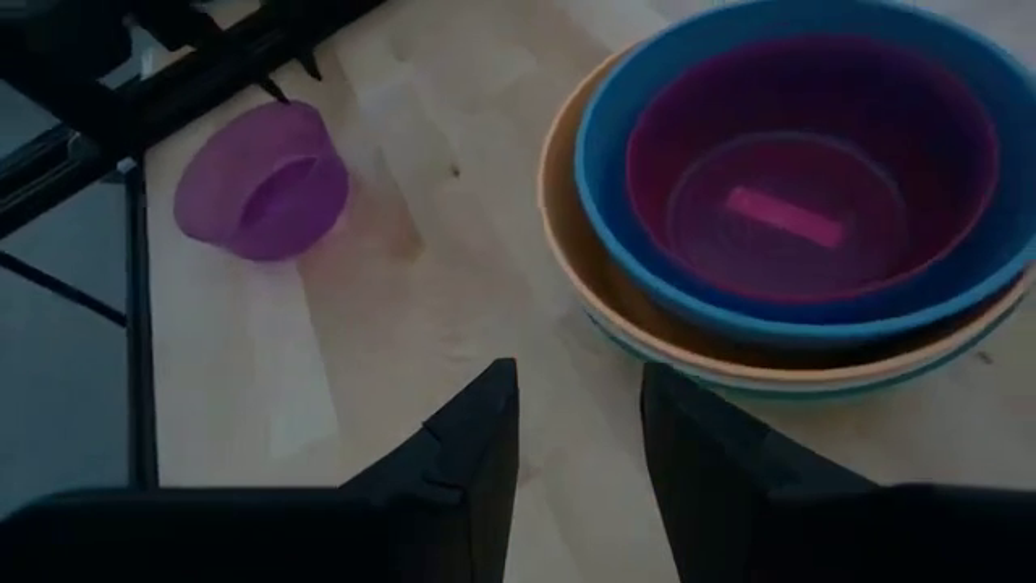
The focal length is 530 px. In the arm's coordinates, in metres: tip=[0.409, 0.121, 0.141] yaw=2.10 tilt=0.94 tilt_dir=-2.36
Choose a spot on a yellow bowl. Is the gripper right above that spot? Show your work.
Yellow bowl: at (729, 363)
Where the gripper would land: (654, 494)
Offset right in the picture ≈ 0.035 m
Offset up in the picture ≈ 0.027 m
Picture right, in the arm's axes = (cos(yaw), sin(yaw)) = (cos(2.10), sin(2.10)) = (-0.505, 0.863)
Picture up, in the arm's axes = (-sin(yaw), cos(yaw)) = (-0.863, -0.505)
Move = offset right × picture right + offset up × picture up = 0.035 × (-0.505, 0.863) + 0.027 × (-0.863, -0.505) = (-0.041, 0.017) m
Goal = tip + move = (0.409, 0.121) + (-0.041, 0.017) = (0.368, 0.138) m
Length of the move = √((-0.041)² + 0.017²) = 0.044 m
Lined up (within 0.02 m)? 0.044 ≥ 0.02, so no
